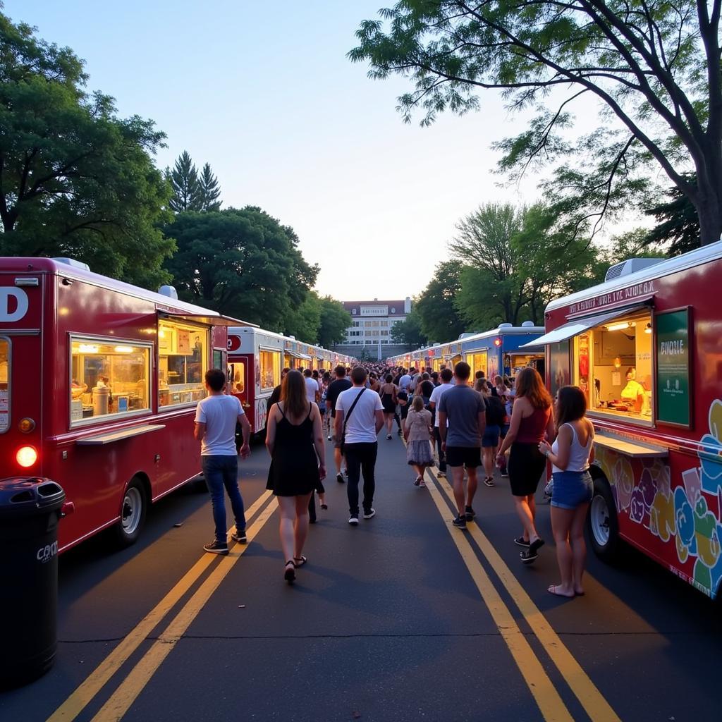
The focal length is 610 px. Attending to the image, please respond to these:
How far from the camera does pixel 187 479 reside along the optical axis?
8.74 meters

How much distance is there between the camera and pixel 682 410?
449 cm

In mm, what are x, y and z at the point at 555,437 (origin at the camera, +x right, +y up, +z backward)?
(1852, -729, -5848)

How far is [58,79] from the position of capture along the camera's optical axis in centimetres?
2073

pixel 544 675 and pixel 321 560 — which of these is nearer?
pixel 544 675

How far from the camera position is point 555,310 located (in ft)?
25.9

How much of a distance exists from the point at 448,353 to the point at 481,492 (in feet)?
55.0

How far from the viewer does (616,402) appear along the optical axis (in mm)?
6707

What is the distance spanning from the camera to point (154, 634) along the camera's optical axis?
4.39m

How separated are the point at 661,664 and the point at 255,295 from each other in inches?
1451

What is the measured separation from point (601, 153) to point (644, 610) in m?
14.0

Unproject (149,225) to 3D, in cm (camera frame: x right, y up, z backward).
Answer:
(-711, 457, -2066)

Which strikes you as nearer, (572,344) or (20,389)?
(20,389)

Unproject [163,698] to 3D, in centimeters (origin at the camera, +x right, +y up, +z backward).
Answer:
(-112, -192, -350)

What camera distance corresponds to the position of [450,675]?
3736mm

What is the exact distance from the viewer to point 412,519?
7.78 metres

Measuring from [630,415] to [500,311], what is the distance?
3534 cm

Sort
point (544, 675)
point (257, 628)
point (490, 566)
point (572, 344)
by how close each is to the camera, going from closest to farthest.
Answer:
point (544, 675)
point (257, 628)
point (490, 566)
point (572, 344)

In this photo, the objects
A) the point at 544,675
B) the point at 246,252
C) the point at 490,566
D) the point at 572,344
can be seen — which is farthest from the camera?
the point at 246,252

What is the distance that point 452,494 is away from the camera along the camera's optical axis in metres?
9.41

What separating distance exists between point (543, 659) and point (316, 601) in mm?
1845

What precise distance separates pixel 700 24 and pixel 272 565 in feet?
40.1

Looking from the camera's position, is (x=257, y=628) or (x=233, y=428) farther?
(x=233, y=428)
